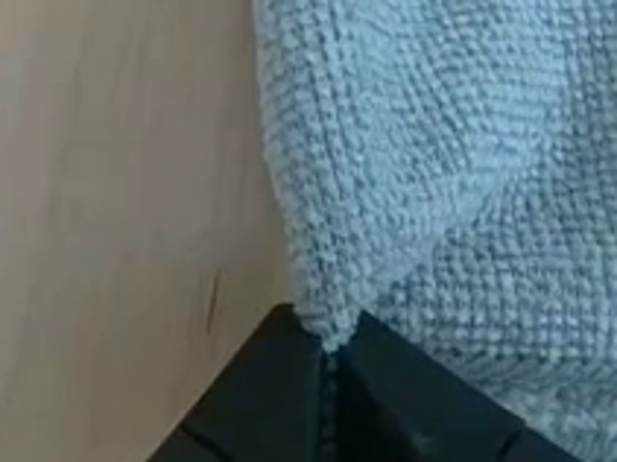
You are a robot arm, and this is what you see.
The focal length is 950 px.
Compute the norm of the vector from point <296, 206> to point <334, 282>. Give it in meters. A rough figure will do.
0.01 m

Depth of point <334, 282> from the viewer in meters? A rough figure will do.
0.10 m

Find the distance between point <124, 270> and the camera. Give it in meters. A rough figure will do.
0.12 m

